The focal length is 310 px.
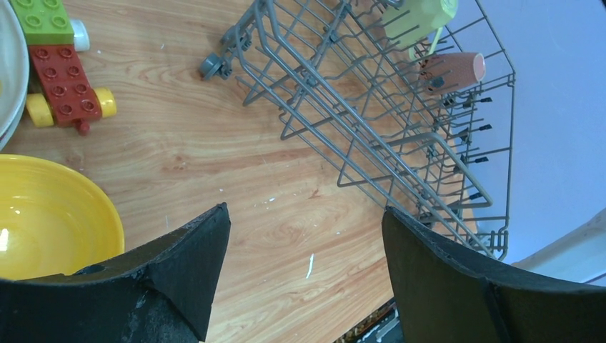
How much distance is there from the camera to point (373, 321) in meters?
0.485

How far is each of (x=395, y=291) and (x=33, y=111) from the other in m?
0.295

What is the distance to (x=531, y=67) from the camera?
701 mm

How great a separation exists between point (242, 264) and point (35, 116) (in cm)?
23.7

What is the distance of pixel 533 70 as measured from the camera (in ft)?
2.294

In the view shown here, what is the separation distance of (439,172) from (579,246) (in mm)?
307

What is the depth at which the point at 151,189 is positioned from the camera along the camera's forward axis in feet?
1.018

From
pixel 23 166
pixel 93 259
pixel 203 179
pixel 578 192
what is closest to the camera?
pixel 23 166

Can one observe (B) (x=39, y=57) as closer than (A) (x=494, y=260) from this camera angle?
No

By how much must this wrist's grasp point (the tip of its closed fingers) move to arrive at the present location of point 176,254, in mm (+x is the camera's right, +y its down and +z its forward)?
(-36, 5, -62)

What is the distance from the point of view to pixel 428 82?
626mm

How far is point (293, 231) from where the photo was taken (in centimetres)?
41.5

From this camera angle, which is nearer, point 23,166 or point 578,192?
point 23,166

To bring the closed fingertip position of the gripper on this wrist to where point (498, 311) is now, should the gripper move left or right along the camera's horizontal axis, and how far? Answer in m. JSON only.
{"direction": "right", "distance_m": 0.039}

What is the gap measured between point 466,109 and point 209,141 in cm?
66.5

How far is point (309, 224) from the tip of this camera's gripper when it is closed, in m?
0.289

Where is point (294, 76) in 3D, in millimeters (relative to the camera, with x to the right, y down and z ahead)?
(-13, -88, 276)

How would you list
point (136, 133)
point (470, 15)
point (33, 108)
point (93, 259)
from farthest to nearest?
point (470, 15) > point (136, 133) > point (33, 108) > point (93, 259)

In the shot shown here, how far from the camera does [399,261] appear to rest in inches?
4.81

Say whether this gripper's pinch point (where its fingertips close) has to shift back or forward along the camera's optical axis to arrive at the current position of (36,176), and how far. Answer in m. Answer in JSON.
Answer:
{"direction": "forward", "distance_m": 0.051}

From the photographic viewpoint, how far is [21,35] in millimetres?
224

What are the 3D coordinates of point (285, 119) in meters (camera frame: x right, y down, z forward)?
(-0.033, -0.078, 0.441)

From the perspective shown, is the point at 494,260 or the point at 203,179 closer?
the point at 494,260

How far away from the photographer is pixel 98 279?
0.061 metres

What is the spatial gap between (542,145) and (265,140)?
670 mm

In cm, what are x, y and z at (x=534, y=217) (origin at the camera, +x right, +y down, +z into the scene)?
(54.9, 10.5, 74.4)

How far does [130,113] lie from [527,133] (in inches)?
32.07
